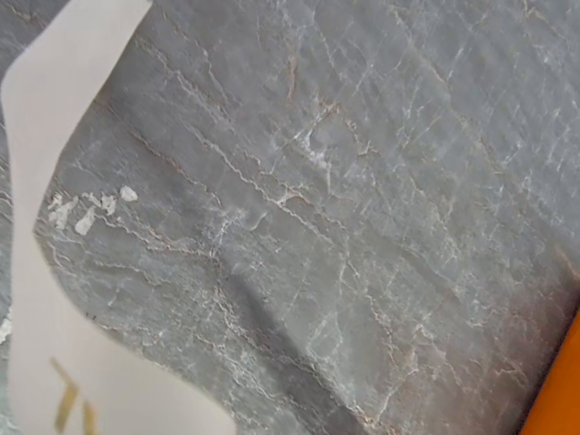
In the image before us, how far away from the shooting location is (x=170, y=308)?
0.196 meters

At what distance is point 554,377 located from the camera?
1.181 feet

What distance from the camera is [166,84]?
7.48 inches

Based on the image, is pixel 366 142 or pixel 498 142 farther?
pixel 498 142

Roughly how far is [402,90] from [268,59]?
0.293 ft

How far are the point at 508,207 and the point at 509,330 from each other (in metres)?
0.081

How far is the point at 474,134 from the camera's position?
308mm

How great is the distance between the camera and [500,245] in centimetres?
33.1

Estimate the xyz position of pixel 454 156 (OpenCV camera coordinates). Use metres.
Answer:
(0.096, -0.035, 0.299)

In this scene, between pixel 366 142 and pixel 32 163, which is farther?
pixel 366 142

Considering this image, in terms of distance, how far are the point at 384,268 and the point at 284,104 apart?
0.108 metres

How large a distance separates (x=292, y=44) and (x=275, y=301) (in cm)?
12.1

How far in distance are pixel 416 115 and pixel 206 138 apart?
0.444ft

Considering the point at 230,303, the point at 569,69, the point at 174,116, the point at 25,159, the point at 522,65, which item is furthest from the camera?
the point at 569,69

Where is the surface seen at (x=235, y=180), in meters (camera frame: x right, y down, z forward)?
(-0.027, -0.016, 0.213)

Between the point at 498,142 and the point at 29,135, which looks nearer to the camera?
the point at 29,135

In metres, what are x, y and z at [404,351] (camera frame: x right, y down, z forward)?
(0.066, 0.076, 0.285)

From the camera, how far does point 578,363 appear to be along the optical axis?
353 millimetres

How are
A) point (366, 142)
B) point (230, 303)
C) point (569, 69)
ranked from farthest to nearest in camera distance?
1. point (569, 69)
2. point (366, 142)
3. point (230, 303)

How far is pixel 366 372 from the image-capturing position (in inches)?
10.57

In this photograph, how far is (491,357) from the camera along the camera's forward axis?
333 millimetres

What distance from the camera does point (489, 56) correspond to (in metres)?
0.311

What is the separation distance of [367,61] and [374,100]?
20mm
